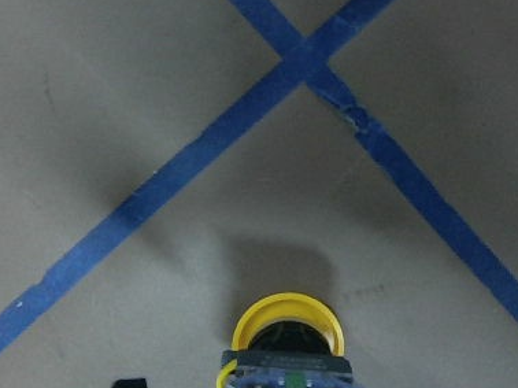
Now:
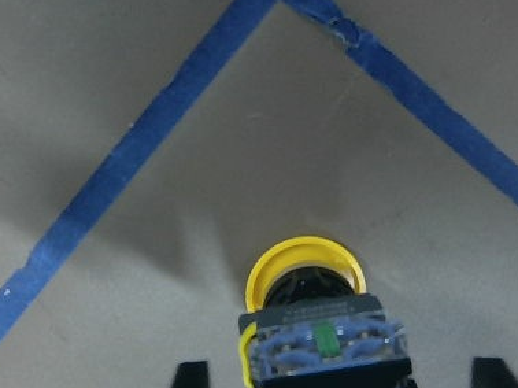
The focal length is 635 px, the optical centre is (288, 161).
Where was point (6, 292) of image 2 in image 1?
[18, 304]
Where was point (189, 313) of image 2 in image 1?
[180, 350]
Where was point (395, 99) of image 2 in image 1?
[394, 183]
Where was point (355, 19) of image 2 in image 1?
[367, 109]
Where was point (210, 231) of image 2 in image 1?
[210, 277]
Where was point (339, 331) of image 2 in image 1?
[308, 383]
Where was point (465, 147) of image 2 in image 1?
[452, 236]
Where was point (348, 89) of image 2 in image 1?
[353, 169]
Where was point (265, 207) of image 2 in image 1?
[263, 263]
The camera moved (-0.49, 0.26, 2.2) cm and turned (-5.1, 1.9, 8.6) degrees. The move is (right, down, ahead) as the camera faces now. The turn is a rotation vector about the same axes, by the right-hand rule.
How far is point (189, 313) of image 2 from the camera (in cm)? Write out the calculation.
Same point in image 1: (180, 350)
Lens distortion: small
Corrected for the turn = (180, 350) rotated by (5.1, -1.9, -8.6) degrees = (186, 306)
Parallax in y = 306 - 313 = -7 px, too small to triangulate
Depth ≈ 20.7 cm
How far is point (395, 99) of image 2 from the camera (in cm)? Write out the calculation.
Same point in image 1: (394, 183)
Lens distortion: small
Corrected for the turn = (394, 183) rotated by (5.1, -1.9, -8.6) degrees = (371, 112)
Parallax in x = 371 - 395 = -24 px
Pixels from centre = 371 - 288 = 83 px
Depth = (focal length × move right - pixels from centre × move ahead) / parallax = (635 × (-0.49) - 83 × 2.2) / (-24) = (-311.15 - 182.6) / (-24) = -493.75 / (-24) = 20.6 cm
